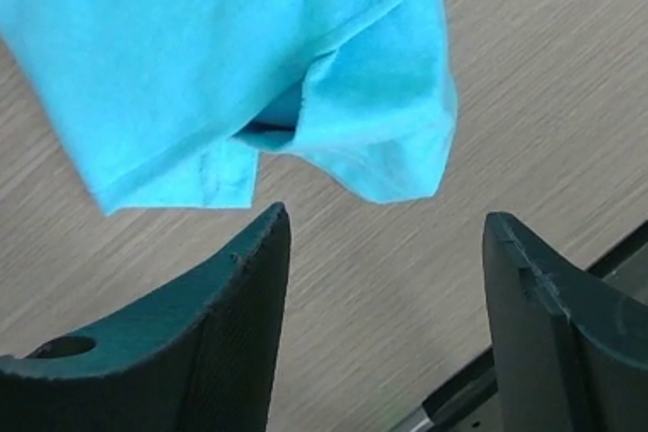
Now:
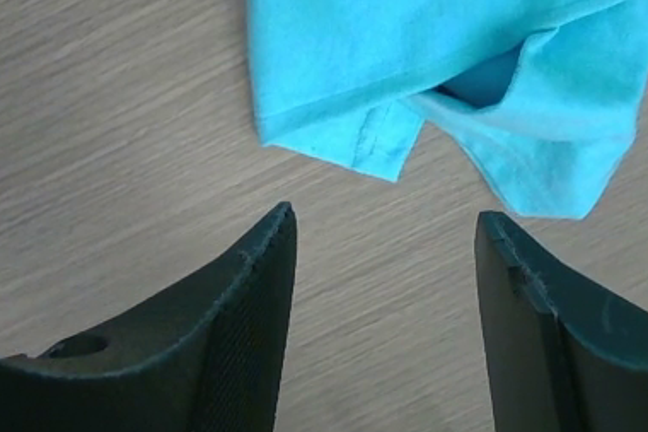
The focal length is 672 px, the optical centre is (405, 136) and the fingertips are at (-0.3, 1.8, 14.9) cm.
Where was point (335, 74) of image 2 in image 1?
[146, 140]
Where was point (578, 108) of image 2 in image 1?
[377, 117]
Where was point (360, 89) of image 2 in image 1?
[173, 148]
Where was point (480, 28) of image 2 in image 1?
[264, 67]
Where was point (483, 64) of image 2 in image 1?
[280, 96]
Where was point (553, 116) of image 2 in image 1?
[354, 132]
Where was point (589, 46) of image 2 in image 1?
[379, 52]
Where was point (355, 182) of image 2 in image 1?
[213, 216]
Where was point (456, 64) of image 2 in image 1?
[253, 104]
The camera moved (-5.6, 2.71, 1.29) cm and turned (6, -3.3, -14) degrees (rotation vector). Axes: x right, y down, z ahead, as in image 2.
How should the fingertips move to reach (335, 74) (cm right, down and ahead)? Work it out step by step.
Same point in image 1: (146, 140)
Lens distortion: small
Corrected for the turn = (146, 140) rotated by (-6, 3.3, 14) degrees = (187, 152)
Parallax in x = 187 - 335 = -148 px
Pixels from centre = 187 - 405 = -218 px
Depth = (focal length * move right - pixels from centre * move ahead) / parallax = (672 * (-5.6) - (-218) * 1.29) / (-148) = (-3763.2 - (-281.22)) / (-148) = -3481.98 / (-148) = 23.5 cm
Right of the camera = (x - centre x) * depth / focal length = (335 - 405) * 23.5 / 672 = -2.4 cm
Down from the camera = (y - centre y) * depth / focal length = (74 - 136) * 23.5 / 672 = -2.2 cm
Offset = (right, down, depth) - fingertips = (-2.4, -2.2, 23.5) - (-0.3, 1.8, 14.9) = (-2.1, -4.0, 8.6) cm
Would the fingertips close on that exact spot? no
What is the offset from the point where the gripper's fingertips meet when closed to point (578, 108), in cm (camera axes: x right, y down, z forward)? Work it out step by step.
Same point in image 1: (377, 117)
Lens distortion: small
Corrected for the turn = (377, 117) rotated by (-6, 3.3, 14) degrees = (412, 185)
Parallax in x = 412 - 578 = -166 px
Pixels from centre = 412 - 405 = 7 px
Depth = (focal length * move right - pixels from centre * move ahead) / parallax = (672 * (-5.6) - 7 * 1.29) / (-166) = (-3763.2 - 9.03) / (-166) = -3772.23 / (-166) = 22.7 cm
Right of the camera = (x - centre x) * depth / focal length = (578 - 405) * 22.7 / 672 = 5.8 cm
Down from the camera = (y - centre y) * depth / focal length = (108 - 136) * 22.7 / 672 = -0.9 cm
Offset = (right, down, depth) - fingertips = (5.8, -0.9, 22.7) - (-0.3, 1.8, 14.9) = (6.1, -2.7, 7.8) cm
Would the fingertips close on that exact spot? no
